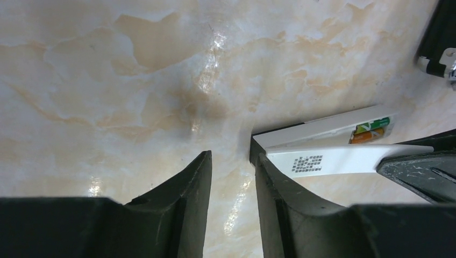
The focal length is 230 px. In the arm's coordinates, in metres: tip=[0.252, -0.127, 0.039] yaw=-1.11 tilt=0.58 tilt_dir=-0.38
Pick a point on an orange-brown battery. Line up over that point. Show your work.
Orange-brown battery: pixel (360, 138)
Going straight down, the gripper lands at: (215, 139)
Gap right in the picture ≈ 0.132 m
Gap up in the picture ≈ -0.020 m
Picture right, in the arm's axes = (cos(yaw), sin(yaw)) = (cos(-1.11), sin(-1.11)) = (0.445, -0.896)
Picture up, in the arm's axes = (-sin(yaw), cos(yaw)) = (0.896, 0.445)
Move = gap right × picture right + gap up × picture up = 0.132 × (0.445, -0.896) + (-0.020) × (0.896, 0.445) = (0.041, -0.127) m
Target = tip + move = (0.252, -0.127) + (0.041, -0.127) = (0.293, -0.254) m
Length of the move = √(0.041² + (-0.127)²) = 0.133 m
Already lined up (within 0.02 m)? 0.133 ≥ 0.02, so no
